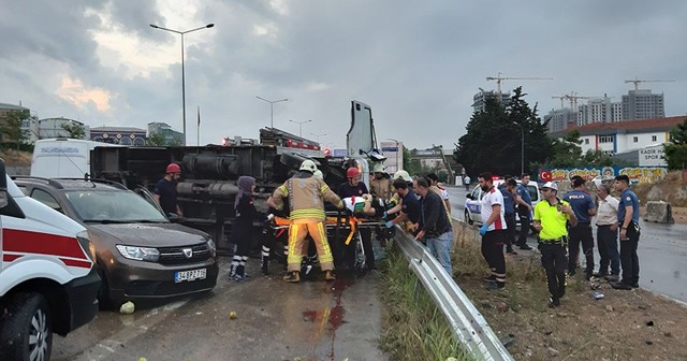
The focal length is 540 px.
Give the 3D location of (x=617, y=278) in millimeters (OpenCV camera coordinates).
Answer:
(4394, 1573, 8680)

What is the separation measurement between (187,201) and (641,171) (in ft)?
115

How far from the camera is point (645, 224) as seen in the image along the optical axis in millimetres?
20453

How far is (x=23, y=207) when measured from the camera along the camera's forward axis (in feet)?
12.4

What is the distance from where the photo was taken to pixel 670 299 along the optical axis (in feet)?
25.1

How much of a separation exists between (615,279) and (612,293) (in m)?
0.77

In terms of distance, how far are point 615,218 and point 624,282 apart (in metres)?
1.05

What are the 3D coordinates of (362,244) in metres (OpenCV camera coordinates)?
(0.30, 1.02, 8.66)

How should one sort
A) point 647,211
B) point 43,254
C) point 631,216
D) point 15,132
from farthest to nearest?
point 15,132, point 647,211, point 631,216, point 43,254

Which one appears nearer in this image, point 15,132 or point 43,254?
point 43,254

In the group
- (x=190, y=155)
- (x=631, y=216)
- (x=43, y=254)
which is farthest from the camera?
(x=190, y=155)

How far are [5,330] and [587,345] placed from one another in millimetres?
5109

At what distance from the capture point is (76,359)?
4617 millimetres

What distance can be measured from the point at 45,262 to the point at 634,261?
796cm

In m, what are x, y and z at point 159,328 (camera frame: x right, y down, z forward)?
(-1.90, 1.52, 5.59)

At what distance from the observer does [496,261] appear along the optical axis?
26.5ft

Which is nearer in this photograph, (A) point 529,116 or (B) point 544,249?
(B) point 544,249

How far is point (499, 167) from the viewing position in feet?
170

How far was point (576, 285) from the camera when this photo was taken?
27.0 ft

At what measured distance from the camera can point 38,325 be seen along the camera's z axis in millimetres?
3898

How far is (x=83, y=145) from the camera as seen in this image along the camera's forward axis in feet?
44.5

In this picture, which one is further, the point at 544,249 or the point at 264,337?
the point at 544,249

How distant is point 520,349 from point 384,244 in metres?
4.93
